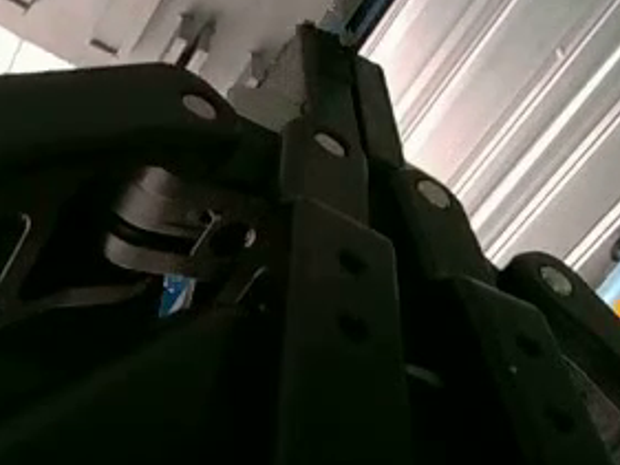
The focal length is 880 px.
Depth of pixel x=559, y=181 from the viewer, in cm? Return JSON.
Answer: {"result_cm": 43.8}
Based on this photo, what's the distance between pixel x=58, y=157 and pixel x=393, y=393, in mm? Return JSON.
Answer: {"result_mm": 44}
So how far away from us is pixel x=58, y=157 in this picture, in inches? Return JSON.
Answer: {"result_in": 3.7}
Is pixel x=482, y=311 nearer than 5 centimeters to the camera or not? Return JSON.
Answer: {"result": false}
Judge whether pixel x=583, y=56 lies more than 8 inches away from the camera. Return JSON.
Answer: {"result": true}
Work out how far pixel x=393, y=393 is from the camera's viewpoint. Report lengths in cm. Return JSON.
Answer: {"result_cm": 8.4}
